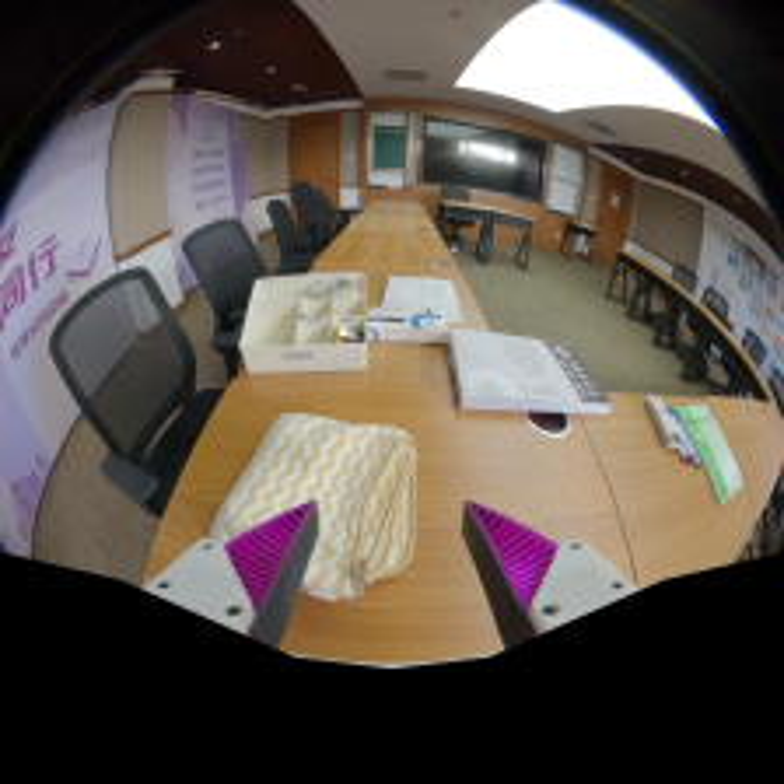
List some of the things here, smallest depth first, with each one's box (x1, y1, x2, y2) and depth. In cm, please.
yellow and white cloth: [210, 413, 416, 598], 30.8 cm
white book: [452, 329, 612, 413], 48.4 cm
white organizer box: [238, 273, 368, 374], 52.7 cm
white paper: [382, 276, 462, 326], 76.3 cm
black office chair: [182, 220, 308, 378], 106.5 cm
black office chair: [266, 200, 318, 273], 172.9 cm
black office chair: [290, 182, 336, 248], 210.3 cm
black office chair: [315, 189, 360, 234], 255.6 cm
black office chair: [441, 186, 476, 248], 370.8 cm
wooden door: [290, 112, 340, 206], 371.2 cm
large black screen: [420, 119, 546, 203], 393.4 cm
wooden door: [592, 161, 634, 266], 431.6 cm

